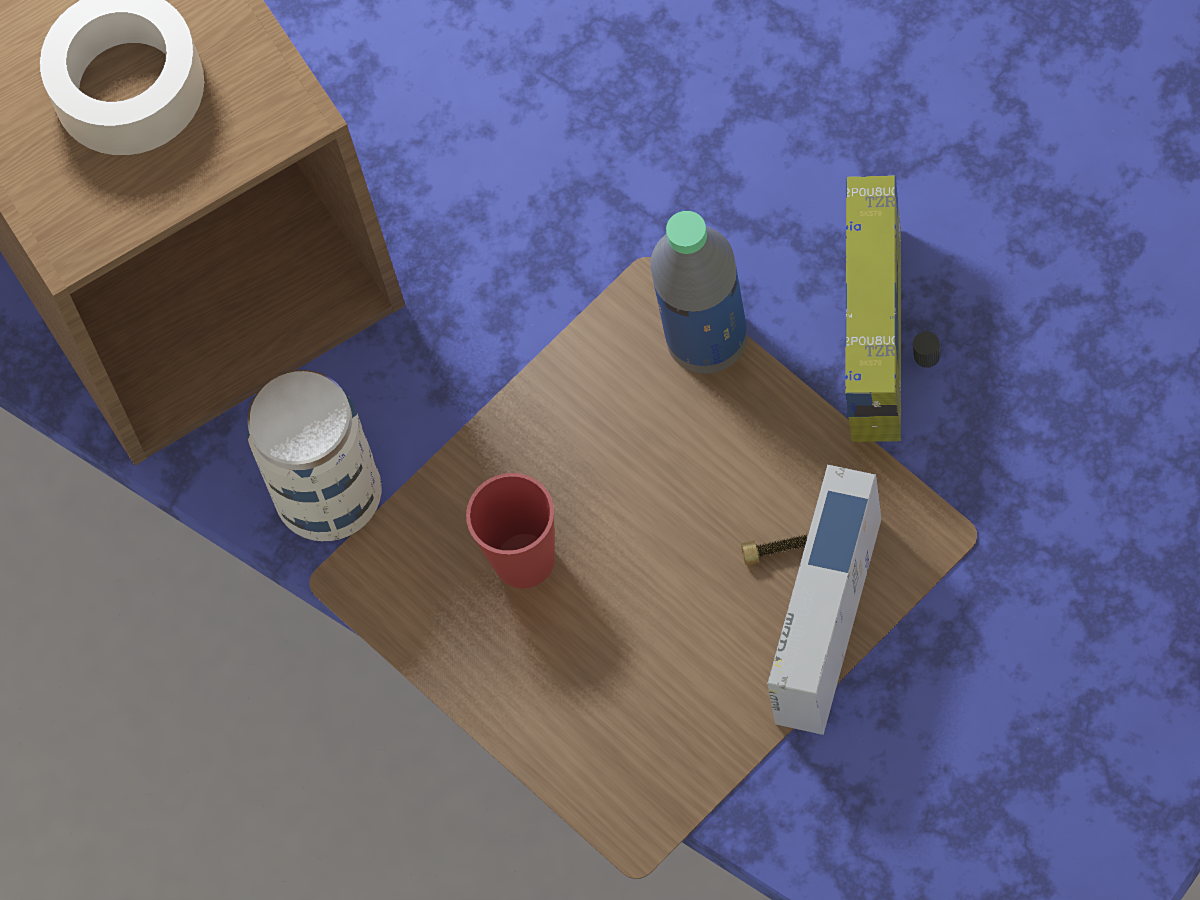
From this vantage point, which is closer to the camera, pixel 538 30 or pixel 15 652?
pixel 538 30

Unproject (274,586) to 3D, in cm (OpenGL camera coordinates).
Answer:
(-32.5, -13.6, -476.2)

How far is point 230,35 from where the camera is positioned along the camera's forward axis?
3593 mm

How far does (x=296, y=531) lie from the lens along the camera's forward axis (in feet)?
12.310

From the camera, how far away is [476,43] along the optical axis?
154.68 inches

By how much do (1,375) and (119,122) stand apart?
1.312ft

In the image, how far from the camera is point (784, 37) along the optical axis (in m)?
3.902

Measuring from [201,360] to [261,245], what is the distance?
0.110m

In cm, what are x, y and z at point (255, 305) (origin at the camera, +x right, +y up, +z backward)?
(-27.7, 11.6, -384.0)

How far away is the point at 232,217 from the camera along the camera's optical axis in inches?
152.52

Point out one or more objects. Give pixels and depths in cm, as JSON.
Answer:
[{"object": "bolt", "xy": [770, 548], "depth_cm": 370.3}]

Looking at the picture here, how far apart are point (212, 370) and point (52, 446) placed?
1.061m

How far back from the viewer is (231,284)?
3.849 m

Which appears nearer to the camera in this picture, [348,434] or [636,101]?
[348,434]

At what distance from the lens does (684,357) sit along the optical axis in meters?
3.766

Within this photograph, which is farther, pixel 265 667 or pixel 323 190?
pixel 265 667

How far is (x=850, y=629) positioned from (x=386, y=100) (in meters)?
0.612

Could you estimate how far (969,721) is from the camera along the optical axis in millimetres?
3646
